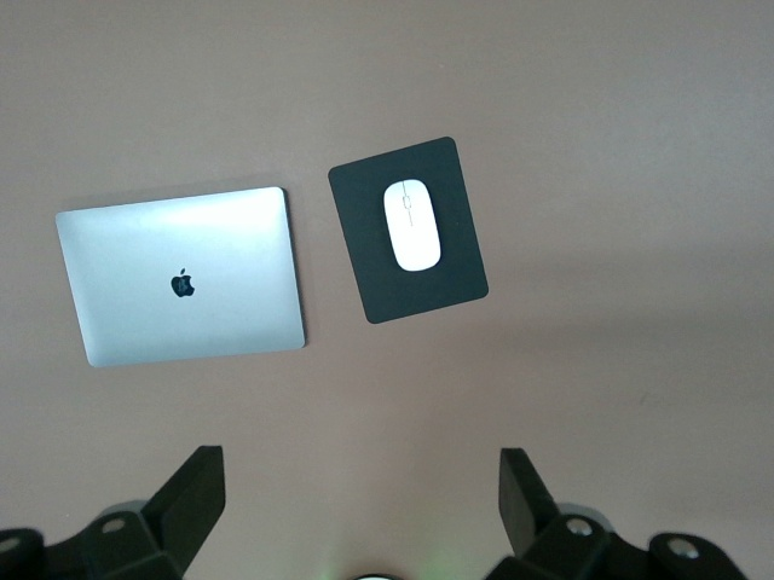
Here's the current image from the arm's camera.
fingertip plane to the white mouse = 0.419 metres
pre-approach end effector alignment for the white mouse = right 0.032 metres / up 0.124 metres
